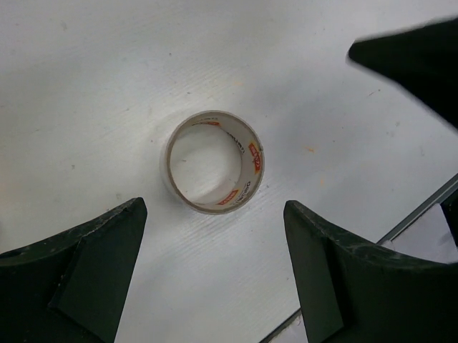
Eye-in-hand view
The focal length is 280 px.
Query: Euclidean distance, fingertips → the pale tape roll @ <236, 128> in mm?
Result: 115 millimeters
